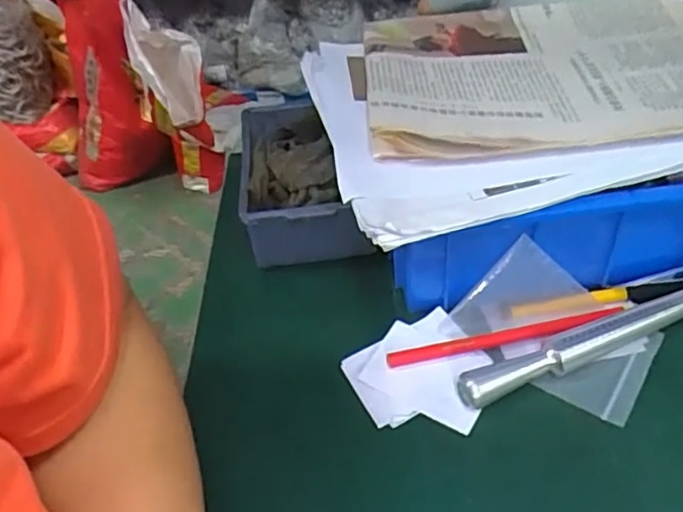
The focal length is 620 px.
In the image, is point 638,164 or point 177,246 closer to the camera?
point 638,164

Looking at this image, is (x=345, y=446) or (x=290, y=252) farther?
(x=290, y=252)

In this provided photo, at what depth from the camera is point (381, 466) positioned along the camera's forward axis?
0.341m

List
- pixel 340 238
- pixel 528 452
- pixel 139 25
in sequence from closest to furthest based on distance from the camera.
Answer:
pixel 528 452 → pixel 340 238 → pixel 139 25

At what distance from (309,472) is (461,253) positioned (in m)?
0.157

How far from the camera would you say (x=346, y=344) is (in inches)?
15.79

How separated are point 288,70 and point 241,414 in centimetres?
215.7

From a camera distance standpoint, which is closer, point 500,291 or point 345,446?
point 345,446

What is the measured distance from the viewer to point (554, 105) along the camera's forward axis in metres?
0.396

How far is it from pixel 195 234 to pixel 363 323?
1461mm

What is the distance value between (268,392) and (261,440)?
0.033 metres

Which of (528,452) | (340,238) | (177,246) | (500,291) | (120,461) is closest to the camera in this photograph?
(120,461)

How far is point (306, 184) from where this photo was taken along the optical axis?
17.57 inches

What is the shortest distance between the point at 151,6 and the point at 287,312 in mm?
2539

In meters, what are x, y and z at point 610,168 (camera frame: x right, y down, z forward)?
(0.159, -0.052, 0.356)

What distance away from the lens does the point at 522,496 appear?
318 mm

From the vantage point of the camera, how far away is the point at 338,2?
2.283 meters

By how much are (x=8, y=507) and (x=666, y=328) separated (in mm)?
362

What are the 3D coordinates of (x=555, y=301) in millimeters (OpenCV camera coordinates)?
(142, 30, 400)

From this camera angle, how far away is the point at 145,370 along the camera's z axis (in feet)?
0.945

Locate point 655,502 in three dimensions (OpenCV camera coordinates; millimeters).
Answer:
(163, 128, 307)

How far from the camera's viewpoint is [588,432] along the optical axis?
34.0cm

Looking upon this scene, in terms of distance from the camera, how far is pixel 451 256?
383mm
